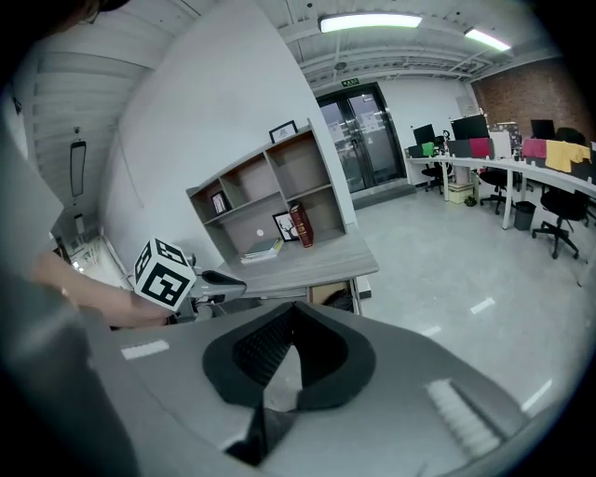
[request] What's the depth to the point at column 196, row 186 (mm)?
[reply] 937
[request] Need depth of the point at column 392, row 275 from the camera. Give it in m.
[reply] 1.206
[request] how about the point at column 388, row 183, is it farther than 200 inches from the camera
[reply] no
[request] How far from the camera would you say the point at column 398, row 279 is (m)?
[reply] 1.129
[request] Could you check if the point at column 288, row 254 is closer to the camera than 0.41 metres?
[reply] no
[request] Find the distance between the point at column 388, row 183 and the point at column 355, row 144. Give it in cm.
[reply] 125.2
